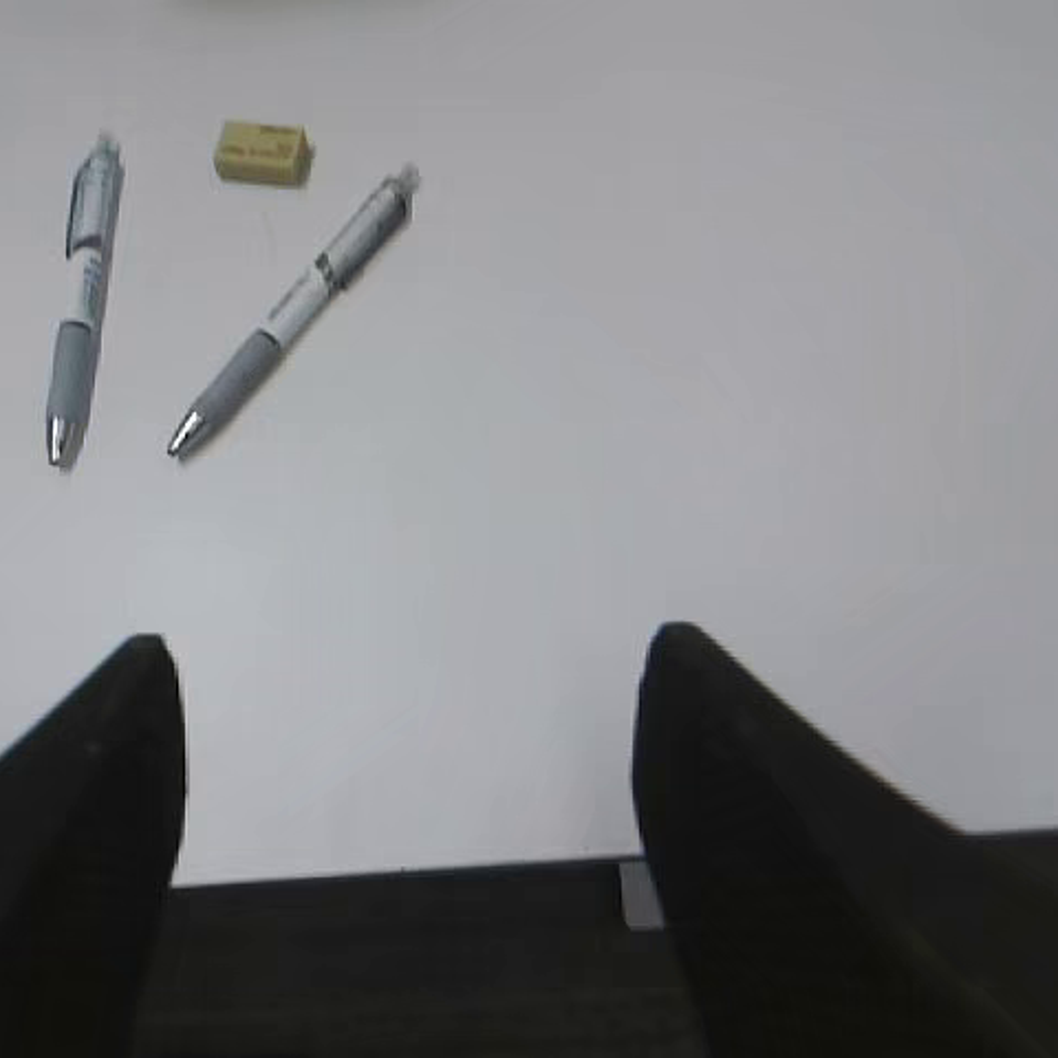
<question>Can u tell how long the eraser at pixel column 254, row 153 is</question>
<answer>Approx. 35 mm</answer>
<question>Quick one: is the eraser at pixel column 254, row 153 under 60 mm wide?</question>
<answer>Yes</answer>
<question>From where this photo was taken, how far away is the eraser at pixel column 254, row 153?</question>
<answer>Approx. 413 mm</answer>
